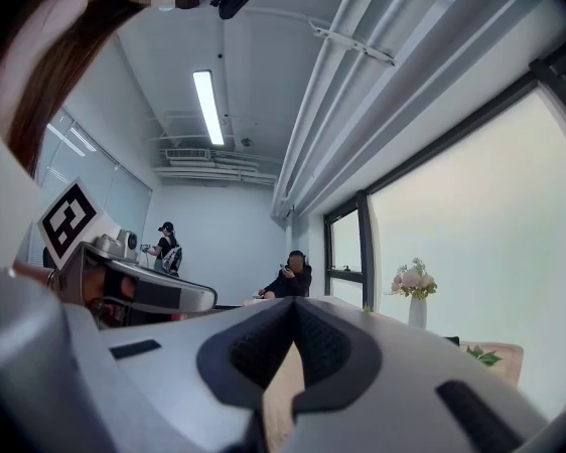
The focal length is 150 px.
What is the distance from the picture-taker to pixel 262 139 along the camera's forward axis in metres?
2.702

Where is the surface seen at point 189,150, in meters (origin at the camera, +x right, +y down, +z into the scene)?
(-1.859, -1.482, 2.607)

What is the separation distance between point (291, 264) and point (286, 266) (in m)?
0.079

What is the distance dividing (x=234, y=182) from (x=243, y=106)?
1746 millimetres

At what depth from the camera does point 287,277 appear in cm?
195.4

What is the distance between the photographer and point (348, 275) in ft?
5.565

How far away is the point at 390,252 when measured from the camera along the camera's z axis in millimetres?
1137

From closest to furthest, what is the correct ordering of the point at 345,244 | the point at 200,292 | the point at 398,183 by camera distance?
the point at 200,292 → the point at 398,183 → the point at 345,244

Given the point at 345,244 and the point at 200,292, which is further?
the point at 345,244

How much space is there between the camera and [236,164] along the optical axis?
3061mm

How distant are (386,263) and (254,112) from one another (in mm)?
2739

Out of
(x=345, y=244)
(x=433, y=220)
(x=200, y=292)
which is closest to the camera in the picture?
(x=200, y=292)

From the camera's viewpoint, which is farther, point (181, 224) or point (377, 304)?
point (181, 224)

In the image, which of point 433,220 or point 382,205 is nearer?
point 433,220

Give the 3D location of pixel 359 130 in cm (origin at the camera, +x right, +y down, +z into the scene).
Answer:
(57.8, -74.6, 97.7)

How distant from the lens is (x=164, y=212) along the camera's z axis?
3042 mm

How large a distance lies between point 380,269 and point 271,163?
9.745 ft

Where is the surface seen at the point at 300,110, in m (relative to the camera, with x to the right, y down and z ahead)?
(0.108, -0.787, 0.877)

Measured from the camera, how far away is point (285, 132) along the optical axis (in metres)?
2.510

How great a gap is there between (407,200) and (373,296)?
0.925 meters

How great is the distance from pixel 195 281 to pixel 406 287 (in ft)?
11.339

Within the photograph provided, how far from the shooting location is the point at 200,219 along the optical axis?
314.6 cm

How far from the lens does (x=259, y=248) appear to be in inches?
125.77
